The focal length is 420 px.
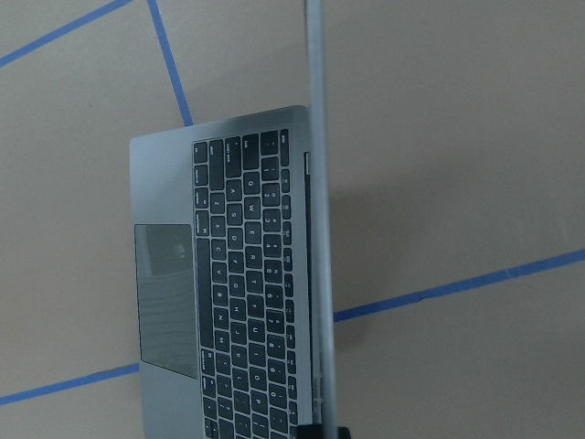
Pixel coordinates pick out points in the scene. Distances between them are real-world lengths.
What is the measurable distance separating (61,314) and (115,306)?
7.5cm

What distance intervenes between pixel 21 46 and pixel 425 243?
52.1 centimetres

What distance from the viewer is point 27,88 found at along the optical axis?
0.51 metres

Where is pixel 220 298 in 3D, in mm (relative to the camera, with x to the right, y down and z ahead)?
(-51, 55, 304)

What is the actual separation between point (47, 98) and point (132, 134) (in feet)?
0.41

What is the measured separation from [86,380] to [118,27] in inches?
15.98

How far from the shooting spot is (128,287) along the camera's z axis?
0.48 meters

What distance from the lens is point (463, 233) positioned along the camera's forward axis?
0.40 metres

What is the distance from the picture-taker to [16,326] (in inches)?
20.37

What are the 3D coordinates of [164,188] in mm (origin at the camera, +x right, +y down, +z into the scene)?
(-103, -26, 340)

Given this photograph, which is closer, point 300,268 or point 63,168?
point 300,268

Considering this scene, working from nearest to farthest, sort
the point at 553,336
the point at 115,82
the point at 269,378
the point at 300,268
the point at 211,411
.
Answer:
the point at 300,268 < the point at 269,378 < the point at 211,411 < the point at 553,336 < the point at 115,82

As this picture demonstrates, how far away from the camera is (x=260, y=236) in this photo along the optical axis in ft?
0.91

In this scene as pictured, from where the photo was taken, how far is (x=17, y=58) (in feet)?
1.67

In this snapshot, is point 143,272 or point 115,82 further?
point 115,82

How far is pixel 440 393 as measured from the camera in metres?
0.41

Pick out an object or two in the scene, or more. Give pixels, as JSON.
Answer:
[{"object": "lid", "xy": [319, 229]}]

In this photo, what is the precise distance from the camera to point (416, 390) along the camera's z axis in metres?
0.42
